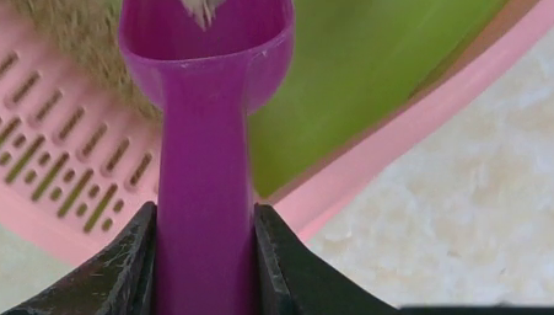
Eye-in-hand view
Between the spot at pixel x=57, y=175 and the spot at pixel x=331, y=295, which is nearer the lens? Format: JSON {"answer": "spot at pixel x=331, y=295"}
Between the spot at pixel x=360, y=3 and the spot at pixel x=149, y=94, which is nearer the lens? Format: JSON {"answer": "spot at pixel x=149, y=94"}
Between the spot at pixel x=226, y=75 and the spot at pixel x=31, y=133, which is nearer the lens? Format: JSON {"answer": "spot at pixel x=226, y=75"}
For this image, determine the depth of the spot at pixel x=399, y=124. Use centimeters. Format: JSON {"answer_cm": 21.3}
